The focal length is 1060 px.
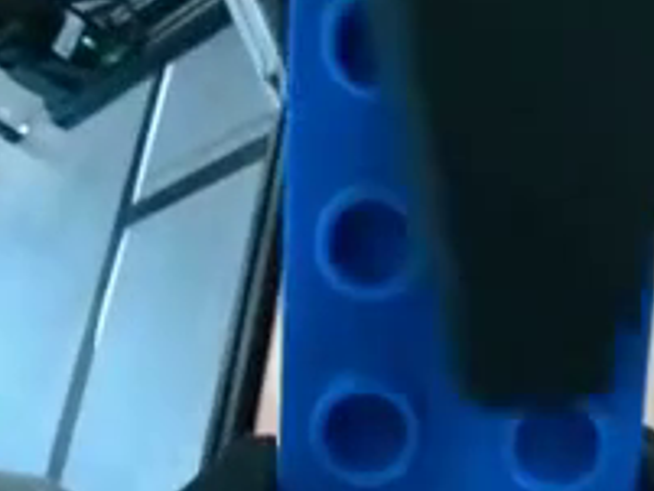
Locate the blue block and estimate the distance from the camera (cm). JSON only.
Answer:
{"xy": [440, 421], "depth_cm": 8.9}

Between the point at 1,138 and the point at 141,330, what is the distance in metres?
1.50

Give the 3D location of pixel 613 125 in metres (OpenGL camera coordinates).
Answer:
(0.020, 0.008, -0.072)

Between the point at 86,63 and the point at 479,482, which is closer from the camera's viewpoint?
the point at 479,482

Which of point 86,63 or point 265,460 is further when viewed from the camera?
point 86,63

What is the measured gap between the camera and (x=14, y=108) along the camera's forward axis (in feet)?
11.47

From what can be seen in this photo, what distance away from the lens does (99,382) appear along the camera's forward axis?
2.25 metres

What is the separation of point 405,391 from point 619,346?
0.72 inches

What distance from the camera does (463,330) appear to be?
0.258ft

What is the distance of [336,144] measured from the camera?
3.48 inches

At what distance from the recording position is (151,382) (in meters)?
2.10

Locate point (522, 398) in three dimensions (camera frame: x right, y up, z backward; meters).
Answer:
(0.015, -0.012, -0.082)

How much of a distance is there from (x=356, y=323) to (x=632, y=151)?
0.092 ft

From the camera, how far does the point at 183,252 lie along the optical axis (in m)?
2.25

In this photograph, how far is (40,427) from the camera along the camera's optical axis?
2344 mm

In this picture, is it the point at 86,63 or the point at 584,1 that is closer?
the point at 584,1

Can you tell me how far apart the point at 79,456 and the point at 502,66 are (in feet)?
7.20

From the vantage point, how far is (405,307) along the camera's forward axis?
0.09m
